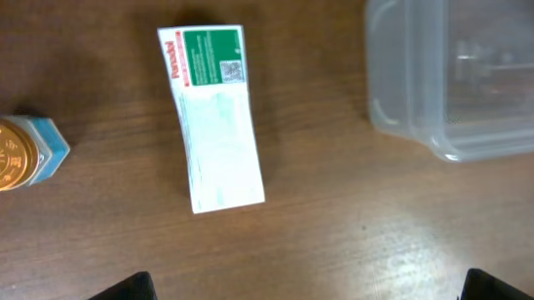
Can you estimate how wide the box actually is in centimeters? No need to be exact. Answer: 5 centimeters.
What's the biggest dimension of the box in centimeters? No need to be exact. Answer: 12 centimeters.
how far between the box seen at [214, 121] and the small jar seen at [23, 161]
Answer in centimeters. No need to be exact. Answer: 10 centimeters.
